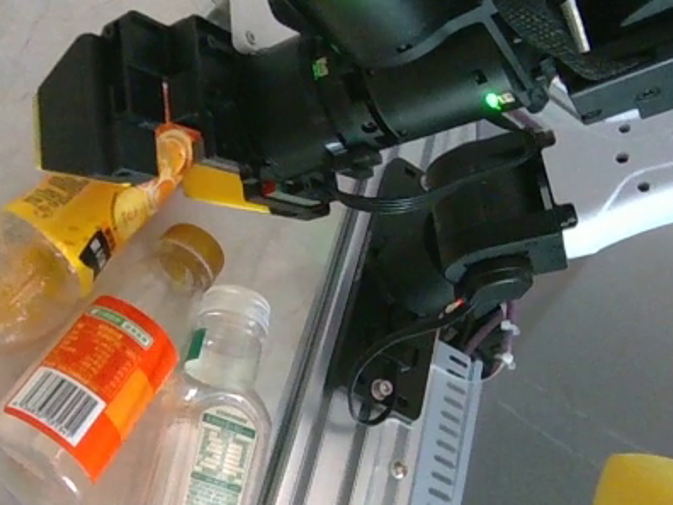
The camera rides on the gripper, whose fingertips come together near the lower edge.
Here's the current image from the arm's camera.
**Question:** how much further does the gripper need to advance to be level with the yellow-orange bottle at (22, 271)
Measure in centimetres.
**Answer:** 22.0 centimetres

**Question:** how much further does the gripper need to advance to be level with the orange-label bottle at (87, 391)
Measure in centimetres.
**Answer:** 17.2 centimetres

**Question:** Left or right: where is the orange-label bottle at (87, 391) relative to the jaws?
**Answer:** Left

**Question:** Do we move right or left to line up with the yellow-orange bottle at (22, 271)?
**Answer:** Left

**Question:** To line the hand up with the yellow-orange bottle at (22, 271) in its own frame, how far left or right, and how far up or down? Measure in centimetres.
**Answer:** 11.3 centimetres to the left; 8.5 centimetres down

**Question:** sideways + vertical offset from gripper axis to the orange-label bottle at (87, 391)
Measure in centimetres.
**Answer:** 7.5 centimetres to the left; 12.1 centimetres down

